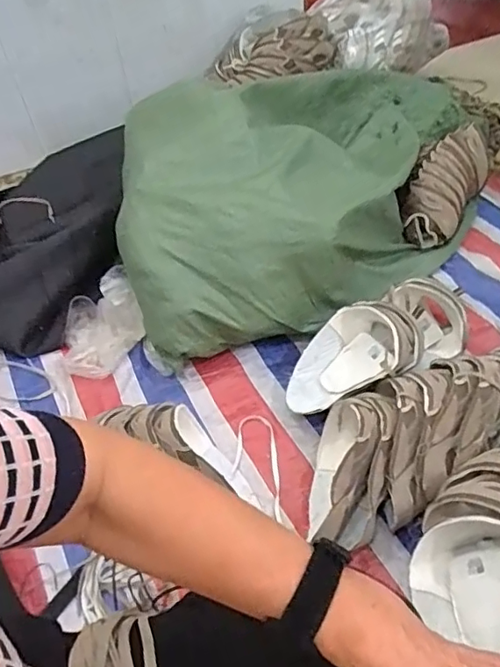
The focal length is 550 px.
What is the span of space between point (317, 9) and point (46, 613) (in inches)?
59.95

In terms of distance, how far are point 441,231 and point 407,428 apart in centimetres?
54.0

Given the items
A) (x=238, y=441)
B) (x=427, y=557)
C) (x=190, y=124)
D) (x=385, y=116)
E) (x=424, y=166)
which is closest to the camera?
(x=427, y=557)

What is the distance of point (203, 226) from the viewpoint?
998 mm

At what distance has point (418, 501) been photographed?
82.5 centimetres

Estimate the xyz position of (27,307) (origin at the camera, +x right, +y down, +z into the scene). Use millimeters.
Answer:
(-473, -55, 1163)

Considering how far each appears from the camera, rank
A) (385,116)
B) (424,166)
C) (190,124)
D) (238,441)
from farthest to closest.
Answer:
(385,116) > (424,166) > (190,124) > (238,441)

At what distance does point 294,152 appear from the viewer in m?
1.07

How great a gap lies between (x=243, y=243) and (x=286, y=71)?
653mm

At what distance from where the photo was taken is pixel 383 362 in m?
0.95

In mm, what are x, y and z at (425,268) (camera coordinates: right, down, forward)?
(382, -142, 1185)

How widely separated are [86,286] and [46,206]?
32.8 cm

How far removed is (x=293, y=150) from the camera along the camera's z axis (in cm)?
107.5

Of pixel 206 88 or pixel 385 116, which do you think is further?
pixel 385 116

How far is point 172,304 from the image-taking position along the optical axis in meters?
1.02

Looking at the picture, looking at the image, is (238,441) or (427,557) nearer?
(427,557)

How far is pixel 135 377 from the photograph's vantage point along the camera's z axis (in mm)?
1090

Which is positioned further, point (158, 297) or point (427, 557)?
point (158, 297)

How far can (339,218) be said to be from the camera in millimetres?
987

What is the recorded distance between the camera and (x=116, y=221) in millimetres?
1103

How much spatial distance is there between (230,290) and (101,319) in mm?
312

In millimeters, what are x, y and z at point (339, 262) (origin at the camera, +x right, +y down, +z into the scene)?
(169, -134, 1033)

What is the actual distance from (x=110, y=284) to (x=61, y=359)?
180 mm
